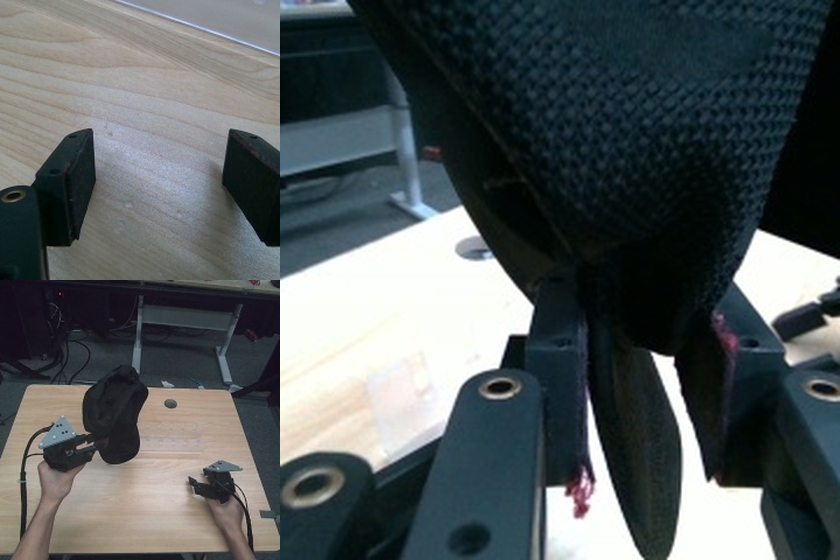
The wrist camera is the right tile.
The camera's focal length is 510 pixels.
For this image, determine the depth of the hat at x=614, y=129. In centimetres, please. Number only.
6.1
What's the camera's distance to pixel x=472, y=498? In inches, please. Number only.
2.1
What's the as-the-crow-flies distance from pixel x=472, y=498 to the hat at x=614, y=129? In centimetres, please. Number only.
4.5
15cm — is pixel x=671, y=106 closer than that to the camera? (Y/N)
Y
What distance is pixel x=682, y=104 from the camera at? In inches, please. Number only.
2.4
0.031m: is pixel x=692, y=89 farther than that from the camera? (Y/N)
Y
